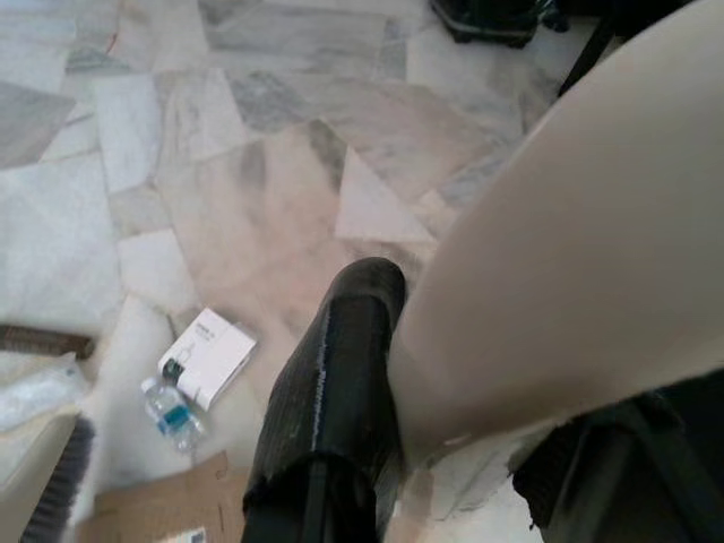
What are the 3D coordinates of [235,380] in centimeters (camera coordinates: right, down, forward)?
(-21.7, 19.4, 78.1)

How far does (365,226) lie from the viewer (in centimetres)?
97.6

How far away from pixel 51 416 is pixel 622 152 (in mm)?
861

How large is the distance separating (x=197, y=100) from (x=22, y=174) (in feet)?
1.320

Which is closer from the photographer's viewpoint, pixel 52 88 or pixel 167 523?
pixel 167 523

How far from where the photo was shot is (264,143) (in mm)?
1059

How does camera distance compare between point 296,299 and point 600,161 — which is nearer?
point 600,161

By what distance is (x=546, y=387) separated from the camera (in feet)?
0.298

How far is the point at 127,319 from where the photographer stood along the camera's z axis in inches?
32.21

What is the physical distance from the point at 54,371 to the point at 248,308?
32.4 centimetres

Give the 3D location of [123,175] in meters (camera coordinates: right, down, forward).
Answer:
(-0.506, -0.192, 0.969)

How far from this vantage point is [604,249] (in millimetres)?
96

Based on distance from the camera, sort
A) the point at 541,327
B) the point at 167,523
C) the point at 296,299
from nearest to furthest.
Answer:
the point at 541,327, the point at 167,523, the point at 296,299

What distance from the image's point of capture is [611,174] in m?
0.116

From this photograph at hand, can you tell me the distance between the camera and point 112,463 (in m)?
0.695

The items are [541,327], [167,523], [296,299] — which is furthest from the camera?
[296,299]

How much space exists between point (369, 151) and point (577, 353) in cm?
103.6

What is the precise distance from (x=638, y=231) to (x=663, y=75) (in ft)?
0.122

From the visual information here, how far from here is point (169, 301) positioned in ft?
2.768

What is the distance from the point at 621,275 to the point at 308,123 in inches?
42.43

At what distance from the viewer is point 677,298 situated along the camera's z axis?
0.109 m

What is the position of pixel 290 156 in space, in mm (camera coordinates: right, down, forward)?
(-166, -251, 1047)
